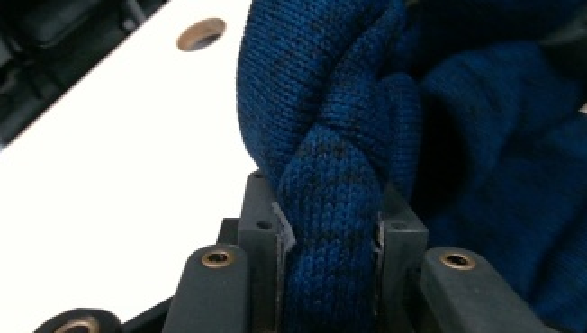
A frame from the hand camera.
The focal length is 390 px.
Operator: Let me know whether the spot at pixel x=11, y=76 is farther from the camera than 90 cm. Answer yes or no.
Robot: yes
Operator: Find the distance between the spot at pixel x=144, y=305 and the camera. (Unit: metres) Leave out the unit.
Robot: 0.209
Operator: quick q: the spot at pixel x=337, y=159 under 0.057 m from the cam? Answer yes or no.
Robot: no
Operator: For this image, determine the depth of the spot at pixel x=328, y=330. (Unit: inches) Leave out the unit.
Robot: 3.1
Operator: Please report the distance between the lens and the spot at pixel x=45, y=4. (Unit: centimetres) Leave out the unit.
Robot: 103.3
